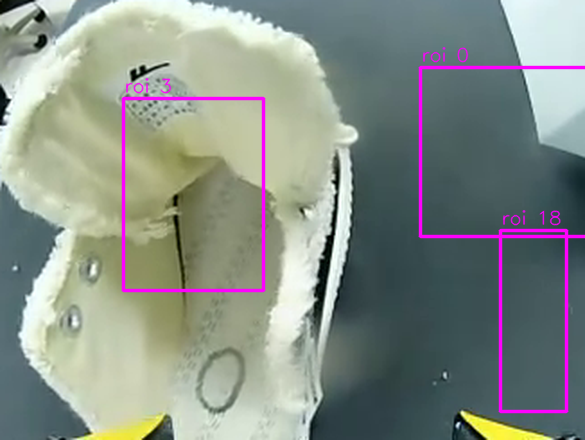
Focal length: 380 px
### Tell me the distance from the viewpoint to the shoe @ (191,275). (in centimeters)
18.7 cm

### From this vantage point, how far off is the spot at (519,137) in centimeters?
22.5 cm

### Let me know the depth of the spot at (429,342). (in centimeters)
18.9 cm

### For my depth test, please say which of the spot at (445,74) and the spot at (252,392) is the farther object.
The spot at (445,74)

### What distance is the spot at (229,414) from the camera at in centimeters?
16.6 cm

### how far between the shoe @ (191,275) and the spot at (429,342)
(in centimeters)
13.2 cm

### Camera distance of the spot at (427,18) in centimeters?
25.1 cm

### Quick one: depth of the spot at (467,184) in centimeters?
21.4 cm

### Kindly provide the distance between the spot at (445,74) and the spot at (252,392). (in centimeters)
23.5 cm

